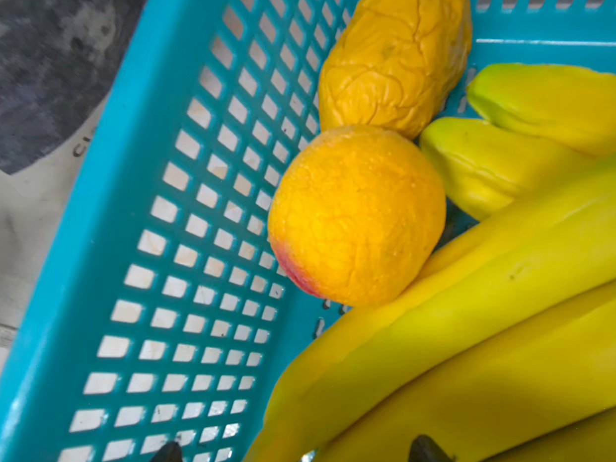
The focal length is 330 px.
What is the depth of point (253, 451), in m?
0.119
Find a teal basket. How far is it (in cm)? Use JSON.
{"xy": [168, 321], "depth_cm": 11.7}
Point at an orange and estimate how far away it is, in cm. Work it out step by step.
Location: (357, 211)
Edges: (307, 291), (405, 139)
Apparent size = √((405 − 307)² + (291 − 139)²) = 181 px
Physical size ≈ 5.9 cm
Depth = focal length × physical size / apparent size = 330 × 5.9 / 181 = 10.8 cm
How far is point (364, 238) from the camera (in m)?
0.105
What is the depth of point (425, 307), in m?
0.106
